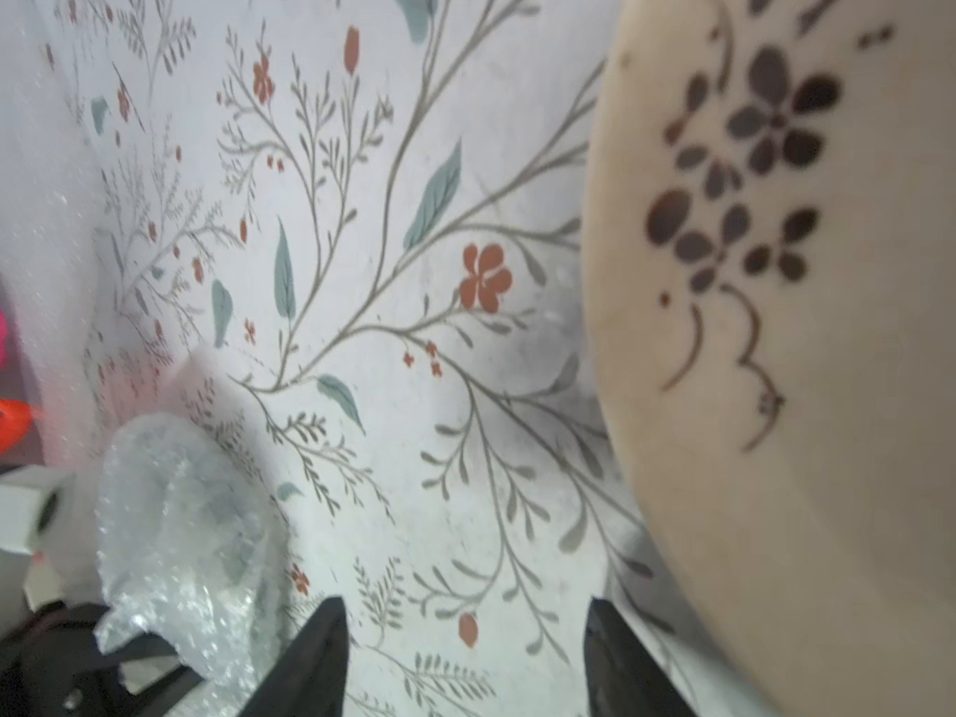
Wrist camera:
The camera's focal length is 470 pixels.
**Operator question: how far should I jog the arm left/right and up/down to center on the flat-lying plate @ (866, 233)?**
Right 5.2 centimetres; up 7.4 centimetres

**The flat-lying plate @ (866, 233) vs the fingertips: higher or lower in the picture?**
Higher

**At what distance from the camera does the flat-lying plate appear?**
6.2 centimetres

